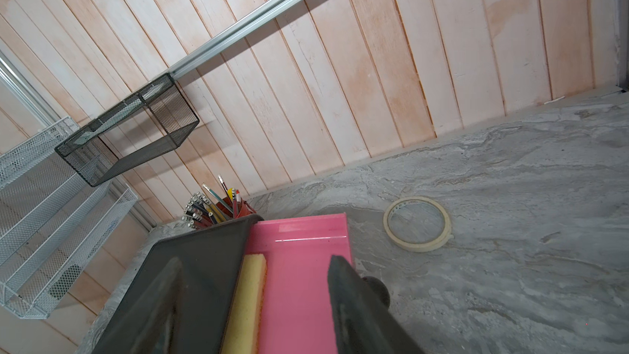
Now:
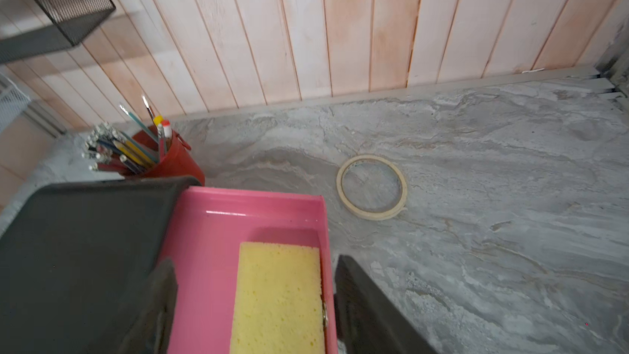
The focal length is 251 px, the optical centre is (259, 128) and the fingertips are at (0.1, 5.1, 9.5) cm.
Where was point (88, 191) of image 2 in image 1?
[190, 236]
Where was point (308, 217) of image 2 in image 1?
[337, 234]
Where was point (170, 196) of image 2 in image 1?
[245, 226]
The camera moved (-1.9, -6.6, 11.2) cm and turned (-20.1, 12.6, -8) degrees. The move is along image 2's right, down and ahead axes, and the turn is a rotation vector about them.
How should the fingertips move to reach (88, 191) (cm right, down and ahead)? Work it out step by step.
In image 1: (190, 236)
Lens distortion: small, but non-square pixels can throw off triangulation
Depth by eye ≈ 26.5 cm
Right of the camera ≈ -18.0 cm
Down from the camera ≈ 6.2 cm
From the fingertips = (right, down, depth) - fingertips = (-18.0, 6.2, 26.5) - (0.1, 5.1, 9.5) = (-18.1, 1.1, 17.0) cm
If I closed now, would that point be between the fingertips? no
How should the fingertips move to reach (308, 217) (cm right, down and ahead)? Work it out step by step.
In image 1: (337, 234)
Lens distortion: small
Without the rotation = (337, 234) rotated by (20.1, -12.6, 8) degrees = (268, 143)
Shift in y = 143 - 217 = -74 px
Pixels from centre = 143 - 128 = 15 px
Depth = (focal length × move down - pixels from centre × move ahead) / shift = (251 × (-6.6) - 15 × 11.2) / (-74) = (-1656.6 - 168) / (-74) = -1824.6 / (-74) = 24.7 cm
Right of the camera ≈ 4.8 cm
Down from the camera ≈ 8.1 cm
From the fingertips = (right, down, depth) - fingertips = (4.8, 8.1, 24.7) - (0.1, 5.1, 9.5) = (4.7, 3.0, 15.2) cm
If I closed now, would that point be between the fingertips? no
